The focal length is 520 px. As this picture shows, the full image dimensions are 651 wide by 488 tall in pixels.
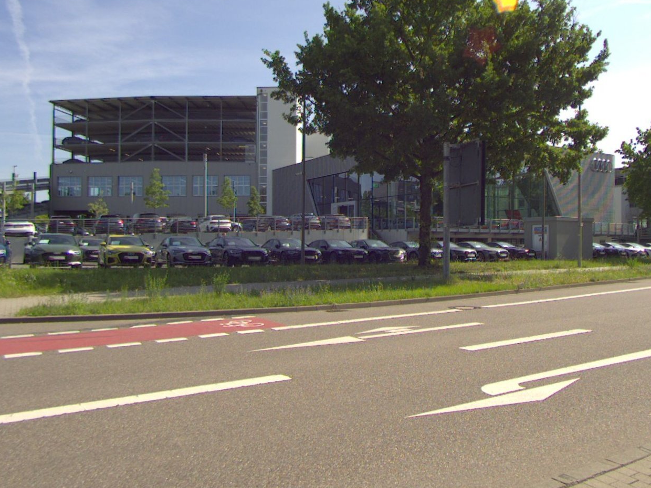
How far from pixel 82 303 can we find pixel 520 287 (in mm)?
12742

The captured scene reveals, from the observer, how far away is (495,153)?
23.9 m

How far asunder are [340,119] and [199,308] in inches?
383

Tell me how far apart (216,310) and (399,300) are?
464 cm

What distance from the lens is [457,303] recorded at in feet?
41.0

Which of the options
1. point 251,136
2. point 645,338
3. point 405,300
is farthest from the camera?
point 251,136

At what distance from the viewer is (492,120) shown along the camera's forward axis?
20.0 metres

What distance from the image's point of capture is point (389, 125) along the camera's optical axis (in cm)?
1903

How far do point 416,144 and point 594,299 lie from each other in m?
10.9

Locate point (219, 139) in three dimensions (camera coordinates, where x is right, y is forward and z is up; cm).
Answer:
(-1636, 7902, 1538)

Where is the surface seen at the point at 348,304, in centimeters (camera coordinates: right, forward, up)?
(57, 1270, -141)

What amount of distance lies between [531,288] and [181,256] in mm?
13492

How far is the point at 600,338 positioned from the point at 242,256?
55.6 ft

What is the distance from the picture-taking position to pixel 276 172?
7626cm

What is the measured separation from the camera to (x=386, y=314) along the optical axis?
419 inches

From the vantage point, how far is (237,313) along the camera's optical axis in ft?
36.3

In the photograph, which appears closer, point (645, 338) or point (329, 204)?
point (645, 338)

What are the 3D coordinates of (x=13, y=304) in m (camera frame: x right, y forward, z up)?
(-7.04, 11.71, -1.31)

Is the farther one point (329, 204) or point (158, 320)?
point (329, 204)

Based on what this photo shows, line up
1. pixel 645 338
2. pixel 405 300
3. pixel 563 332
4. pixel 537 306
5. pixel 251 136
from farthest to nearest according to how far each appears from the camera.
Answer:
pixel 251 136, pixel 405 300, pixel 537 306, pixel 563 332, pixel 645 338

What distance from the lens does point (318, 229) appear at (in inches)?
1662

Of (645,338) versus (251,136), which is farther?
(251,136)

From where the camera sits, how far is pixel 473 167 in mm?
16924
